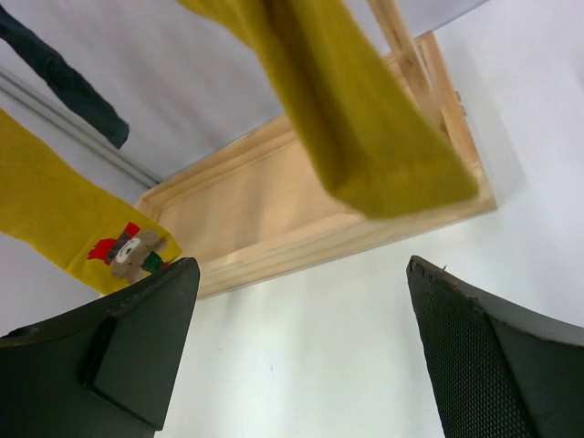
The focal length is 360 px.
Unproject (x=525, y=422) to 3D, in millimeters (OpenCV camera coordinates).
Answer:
(46, 41, 71)

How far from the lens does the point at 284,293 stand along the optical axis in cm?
40.6

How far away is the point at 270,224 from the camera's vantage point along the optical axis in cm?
47.9

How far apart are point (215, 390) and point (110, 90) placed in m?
0.559

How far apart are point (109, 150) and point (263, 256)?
0.545m

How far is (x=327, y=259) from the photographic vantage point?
1.277 feet

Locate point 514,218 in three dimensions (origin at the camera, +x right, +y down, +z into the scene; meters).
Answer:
(0.183, -0.001, 0.297)

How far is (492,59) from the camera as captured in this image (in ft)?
1.333

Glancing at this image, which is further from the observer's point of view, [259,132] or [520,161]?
[259,132]

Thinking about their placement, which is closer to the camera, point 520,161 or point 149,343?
point 149,343

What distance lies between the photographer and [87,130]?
71.8 centimetres

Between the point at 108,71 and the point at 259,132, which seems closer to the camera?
the point at 259,132

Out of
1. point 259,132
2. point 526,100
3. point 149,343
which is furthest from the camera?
point 259,132

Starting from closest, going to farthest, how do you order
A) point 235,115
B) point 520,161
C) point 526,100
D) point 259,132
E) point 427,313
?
point 427,313 < point 520,161 < point 526,100 < point 259,132 < point 235,115

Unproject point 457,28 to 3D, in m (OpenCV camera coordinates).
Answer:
(0.215, -0.255, 0.472)

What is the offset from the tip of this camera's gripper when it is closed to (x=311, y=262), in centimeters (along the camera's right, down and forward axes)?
(1.6, 2.8, 24.7)

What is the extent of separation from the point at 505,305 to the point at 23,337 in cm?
11.0

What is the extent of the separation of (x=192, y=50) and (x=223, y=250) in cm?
33.5

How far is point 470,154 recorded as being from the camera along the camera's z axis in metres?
0.295

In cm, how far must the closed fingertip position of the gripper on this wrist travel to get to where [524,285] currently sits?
21.0

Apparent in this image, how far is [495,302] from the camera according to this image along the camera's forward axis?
9.4 centimetres

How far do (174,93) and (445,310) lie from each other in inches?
25.74

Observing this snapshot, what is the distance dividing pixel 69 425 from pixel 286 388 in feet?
0.965

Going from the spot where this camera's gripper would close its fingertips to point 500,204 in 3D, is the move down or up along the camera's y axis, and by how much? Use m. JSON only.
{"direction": "up", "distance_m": 0.032}

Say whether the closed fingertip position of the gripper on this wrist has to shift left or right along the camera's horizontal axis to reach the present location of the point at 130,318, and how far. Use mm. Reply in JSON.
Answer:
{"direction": "left", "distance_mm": 45}

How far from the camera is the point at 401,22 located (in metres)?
0.281

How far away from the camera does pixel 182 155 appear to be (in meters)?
0.770
